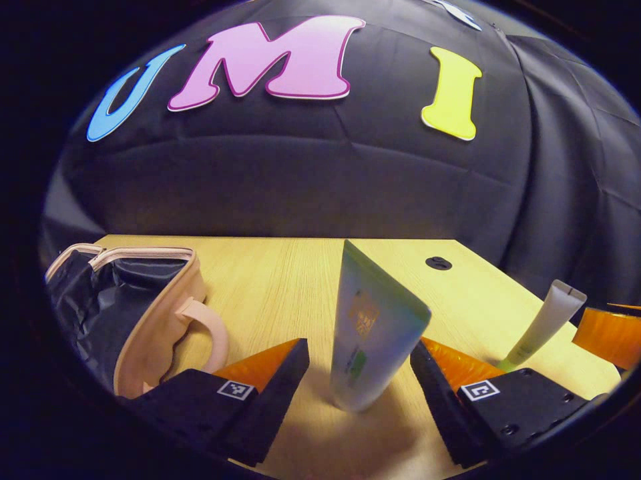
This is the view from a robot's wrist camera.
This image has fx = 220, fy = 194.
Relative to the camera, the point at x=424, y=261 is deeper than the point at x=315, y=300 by 4.0 inches.
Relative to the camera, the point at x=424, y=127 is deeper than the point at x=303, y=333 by 4.2 inches.
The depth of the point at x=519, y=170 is 14.9 inches.
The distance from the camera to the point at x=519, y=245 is 18.1 inches.
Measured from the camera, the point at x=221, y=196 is 16.0 inches away.
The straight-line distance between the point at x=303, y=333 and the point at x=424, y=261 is 11.6 inches.
